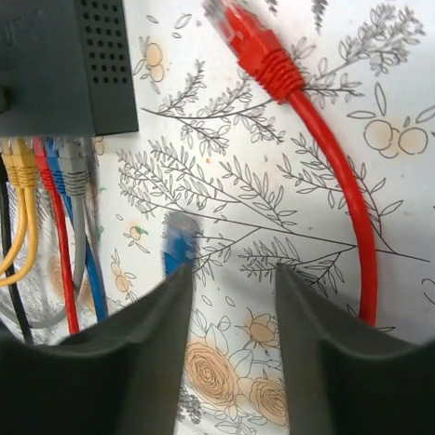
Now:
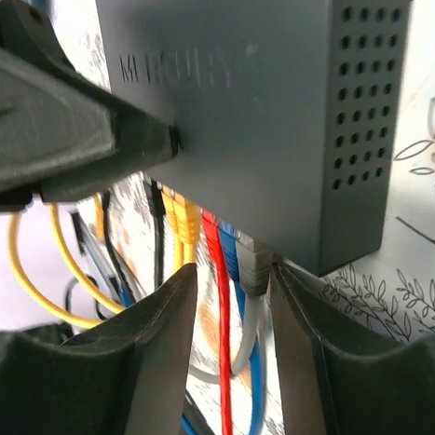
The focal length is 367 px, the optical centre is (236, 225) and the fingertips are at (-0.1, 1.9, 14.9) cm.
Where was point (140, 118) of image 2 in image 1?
out of view
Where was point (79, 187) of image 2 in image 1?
out of view
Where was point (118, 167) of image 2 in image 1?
out of view
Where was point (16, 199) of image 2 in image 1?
out of view
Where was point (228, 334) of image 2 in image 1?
[66, 250]
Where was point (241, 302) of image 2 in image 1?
[70, 208]
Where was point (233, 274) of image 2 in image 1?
[61, 188]
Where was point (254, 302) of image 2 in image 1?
[78, 201]
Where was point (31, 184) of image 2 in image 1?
out of view
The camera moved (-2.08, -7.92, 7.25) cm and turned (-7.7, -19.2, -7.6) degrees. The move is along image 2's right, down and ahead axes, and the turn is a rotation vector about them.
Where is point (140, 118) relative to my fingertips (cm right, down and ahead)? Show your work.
Match in image 1: out of view, so can't triangulate
Depth by eye: about 14.3 cm
Right of the camera = (x - centre x) * depth / focal length = (140 - 236) * 14.3 / 367 = -3.7 cm
Down from the camera = (y - centre y) * depth / focal length = (118 - 225) * 14.3 / 367 = -4.2 cm
From the fingertips = (right, down, depth) - fingertips = (-3.7, -4.2, 14.3) - (-0.1, 1.9, 14.9) = (-3.6, -6.1, -0.6) cm
Between the fingers? no
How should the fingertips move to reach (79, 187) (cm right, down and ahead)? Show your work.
Match in image 1: out of view, so can't triangulate
Depth by eye: about 16.0 cm
Right of the camera = (x - centre x) * depth / focal length = (79 - 236) * 16.0 / 367 = -6.8 cm
Down from the camera = (y - centre y) * depth / focal length = (187 - 225) * 16.0 / 367 = -1.7 cm
From the fingertips = (right, down, depth) - fingertips = (-6.8, -1.7, 16.0) - (-0.1, 1.9, 14.9) = (-6.7, -3.6, 1.1) cm
Between the fingers? no
